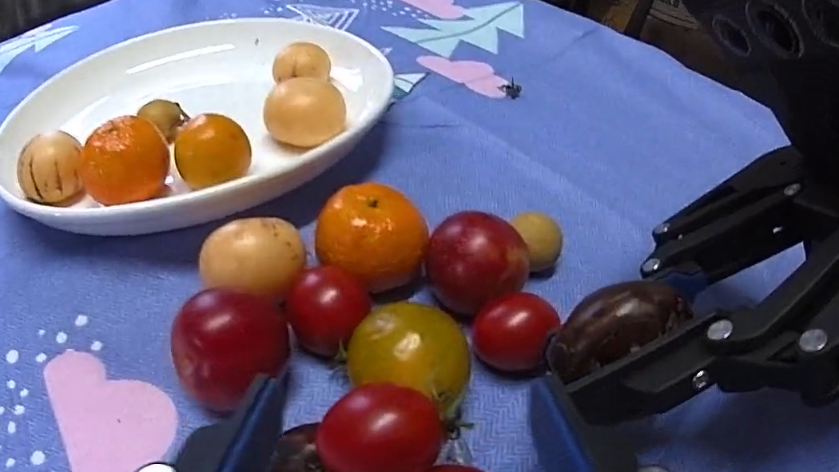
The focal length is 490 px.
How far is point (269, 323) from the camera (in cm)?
14.9
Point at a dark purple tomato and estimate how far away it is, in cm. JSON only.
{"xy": [625, 324], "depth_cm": 12.4}
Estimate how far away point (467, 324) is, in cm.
18.6
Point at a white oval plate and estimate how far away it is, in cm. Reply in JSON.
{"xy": [213, 57], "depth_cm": 34.2}
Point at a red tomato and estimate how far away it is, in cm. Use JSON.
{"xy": [381, 436], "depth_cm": 11.0}
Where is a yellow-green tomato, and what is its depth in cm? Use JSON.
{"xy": [409, 348], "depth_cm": 13.9}
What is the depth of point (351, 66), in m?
0.31
